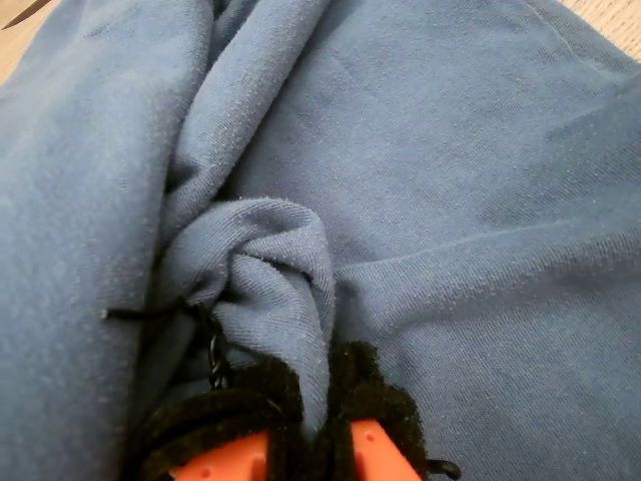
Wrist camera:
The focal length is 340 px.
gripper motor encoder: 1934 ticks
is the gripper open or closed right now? it looks closed on something, with a fold pinched between its fingers.
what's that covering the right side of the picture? it's a piece of soft blue fabric with some creases in it.
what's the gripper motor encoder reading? 1934 ticks
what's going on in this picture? a gripper with orange and fuzzy black fingers is pinching a fold of blue fabric that lies on a light wooden surface.
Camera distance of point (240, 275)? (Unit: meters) 0.102 meters
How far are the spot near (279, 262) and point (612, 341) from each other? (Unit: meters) 0.094 meters
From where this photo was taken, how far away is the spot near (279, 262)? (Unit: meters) 0.103 meters
